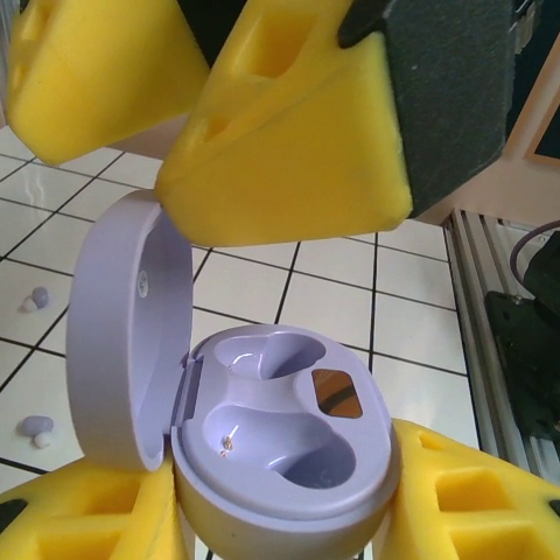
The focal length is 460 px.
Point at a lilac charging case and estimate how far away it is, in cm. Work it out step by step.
Position in the image: (280, 478)
Edges: (72, 287), (376, 529)
Apparent size = √((376 - 72)² + (529 - 287)²) = 389 px
Real size ≈ 5.6 cm
Depth = focal length · real size / apparent size = 460 · 5.6 / 389 = 6.6 cm
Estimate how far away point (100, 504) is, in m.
0.065
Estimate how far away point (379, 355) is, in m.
0.465
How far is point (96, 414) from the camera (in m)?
0.061
